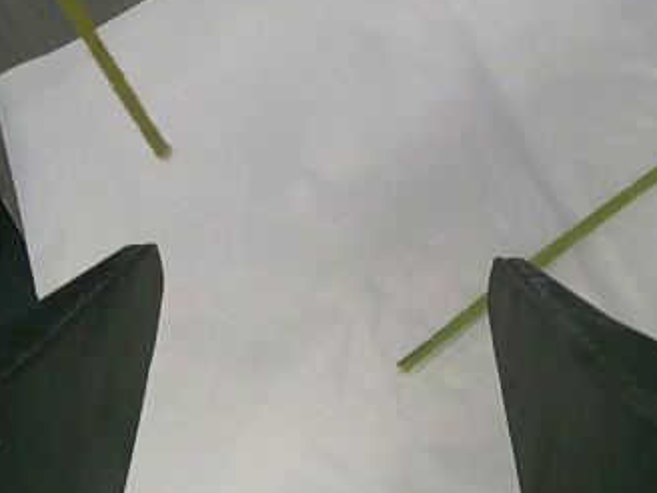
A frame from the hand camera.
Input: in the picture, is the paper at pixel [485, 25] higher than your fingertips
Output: yes
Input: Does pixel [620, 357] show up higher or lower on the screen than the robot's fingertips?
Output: lower
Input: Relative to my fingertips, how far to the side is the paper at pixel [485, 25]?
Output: right 7.2 centimeters
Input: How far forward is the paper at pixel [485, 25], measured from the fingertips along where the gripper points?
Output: 21.0 centimeters
